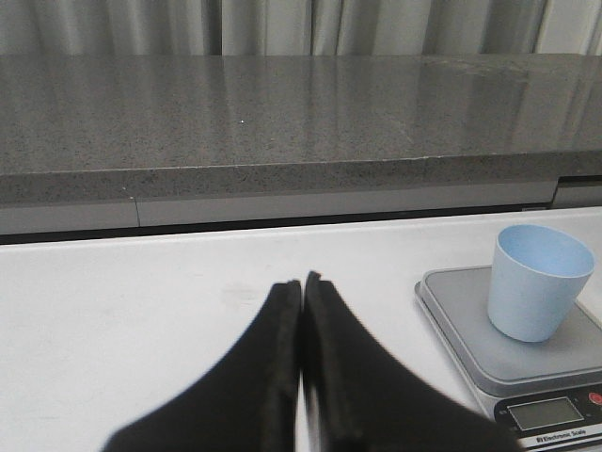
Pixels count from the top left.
<question>What's the distance from my viewpoint to the point at (231,290)?</question>
<answer>About 510 mm.</answer>
<question>Tell me: the point at (150,366) or the point at (123,298), which is nearer the camera?</question>
<answer>The closer one is the point at (150,366).</answer>
<question>Could you estimate how far the point at (490,34) is from the camera?</question>
<answer>It's 1208 mm away.</answer>
<question>What is the Euclidean distance between the point at (123,298) and the point at (121,391)?</question>
<answer>I'd say 121 mm.</answer>
<question>what depth is the point at (495,54) at</question>
<answer>Depth: 1228 mm.</answer>
<question>what is distance of the point at (121,391) to the camera</question>
<answer>395 mm from the camera.</answer>
<question>Find the depth of the point at (457,69).</question>
<answer>It's about 1038 mm away.</answer>
<question>what's the real distance the point at (150,366) to the point at (490,34)</question>
<answer>Close to 1167 mm.</answer>
